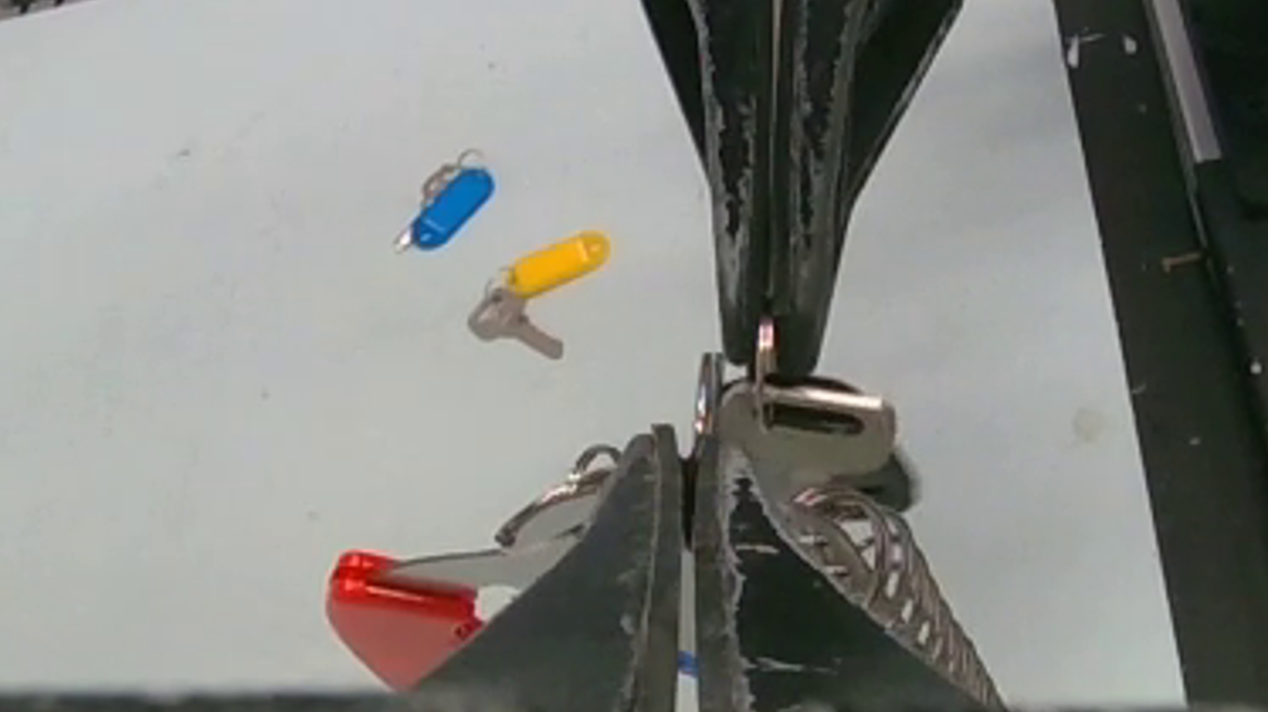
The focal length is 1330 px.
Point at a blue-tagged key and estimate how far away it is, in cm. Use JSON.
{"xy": [456, 194], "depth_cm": 63.3}
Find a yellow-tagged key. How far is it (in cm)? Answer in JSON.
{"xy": [581, 255], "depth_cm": 58.5}
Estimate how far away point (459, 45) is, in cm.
71.2
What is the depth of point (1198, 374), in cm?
47.2
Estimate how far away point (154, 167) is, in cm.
72.6
